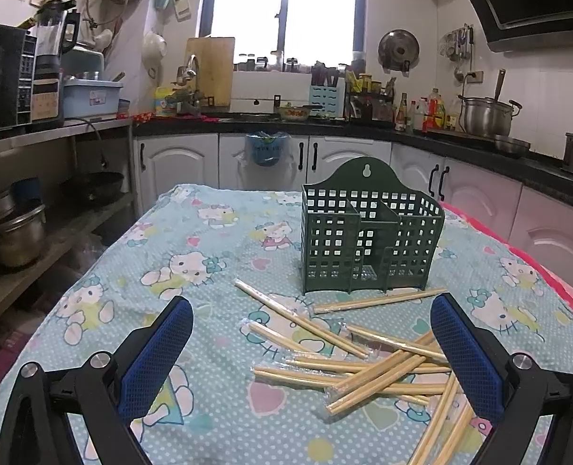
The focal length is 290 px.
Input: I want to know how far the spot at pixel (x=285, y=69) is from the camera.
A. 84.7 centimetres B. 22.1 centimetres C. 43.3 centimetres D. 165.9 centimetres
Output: D. 165.9 centimetres
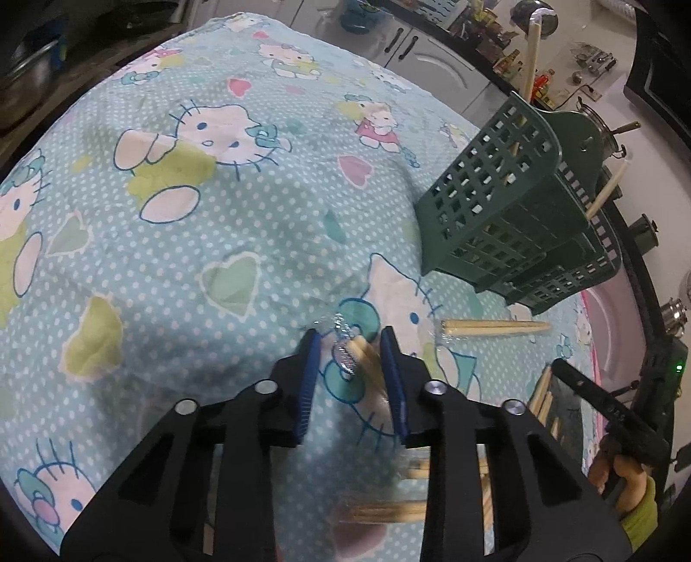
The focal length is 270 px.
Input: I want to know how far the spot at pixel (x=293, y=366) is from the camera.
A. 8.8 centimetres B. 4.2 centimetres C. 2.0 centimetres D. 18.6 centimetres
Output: A. 8.8 centimetres
